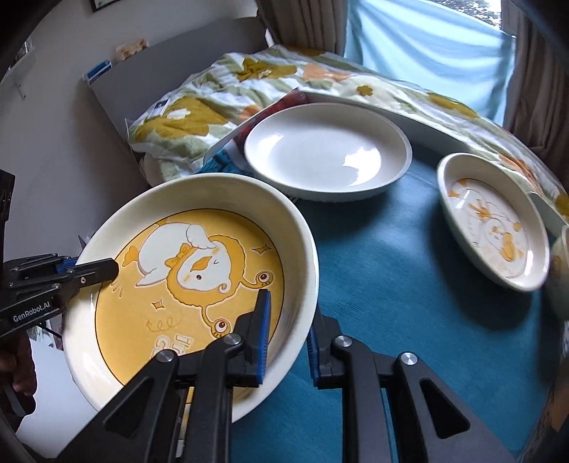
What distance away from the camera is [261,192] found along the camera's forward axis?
0.150m

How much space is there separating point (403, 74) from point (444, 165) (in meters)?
1.272

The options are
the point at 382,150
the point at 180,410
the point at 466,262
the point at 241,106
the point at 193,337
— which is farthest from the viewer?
the point at 241,106

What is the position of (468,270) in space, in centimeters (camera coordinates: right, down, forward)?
(16.2, 2.4, 14.1)

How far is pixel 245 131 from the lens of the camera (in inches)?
9.35

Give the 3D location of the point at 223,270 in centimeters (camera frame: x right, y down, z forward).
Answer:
(-4.2, 1.9, 14.5)

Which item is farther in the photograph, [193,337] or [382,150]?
[382,150]

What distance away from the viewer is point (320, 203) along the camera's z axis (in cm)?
19.6

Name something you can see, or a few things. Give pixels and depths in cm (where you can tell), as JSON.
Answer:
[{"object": "flowered quilt", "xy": [221, 100], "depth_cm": 63.8}, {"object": "large cream plate", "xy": [185, 271], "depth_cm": 14.8}, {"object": "small duck-print bowl", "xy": [494, 232]}, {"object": "plain white plate", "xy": [320, 153], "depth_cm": 23.6}, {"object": "teal cloth", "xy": [409, 285], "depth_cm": 14.6}]

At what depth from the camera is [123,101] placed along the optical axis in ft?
1.794

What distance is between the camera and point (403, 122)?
221 mm

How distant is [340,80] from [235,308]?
3.205 feet

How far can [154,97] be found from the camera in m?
0.647

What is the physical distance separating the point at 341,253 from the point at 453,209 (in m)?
0.106

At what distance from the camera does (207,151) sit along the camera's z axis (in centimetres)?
21.2

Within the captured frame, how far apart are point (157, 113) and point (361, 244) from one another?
77.6cm

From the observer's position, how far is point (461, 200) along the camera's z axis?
6.69 inches

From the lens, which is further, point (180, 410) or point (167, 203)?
point (167, 203)
